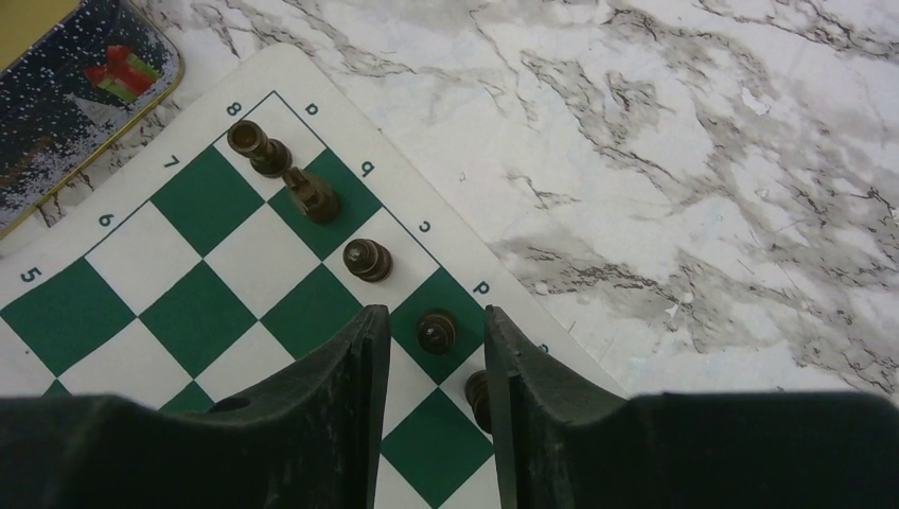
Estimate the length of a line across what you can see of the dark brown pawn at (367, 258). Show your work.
Real size ≈ 1.4 cm
Edge pixels: (358, 276), (377, 243)
Size in the image = √((377 − 358)² + (276 − 243)²) = 38 px
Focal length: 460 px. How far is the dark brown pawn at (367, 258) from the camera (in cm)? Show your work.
Depth = focal length × real size ÷ size in the image = 460 × 1.4 ÷ 38 = 16.9 cm
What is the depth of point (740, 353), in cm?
20.4
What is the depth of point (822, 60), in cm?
22.0
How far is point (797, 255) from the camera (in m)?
0.210
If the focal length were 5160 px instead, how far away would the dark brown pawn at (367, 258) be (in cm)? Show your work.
Depth = focal length × real size ÷ size in the image = 5160 × 1.4 ÷ 38 = 190.1 cm
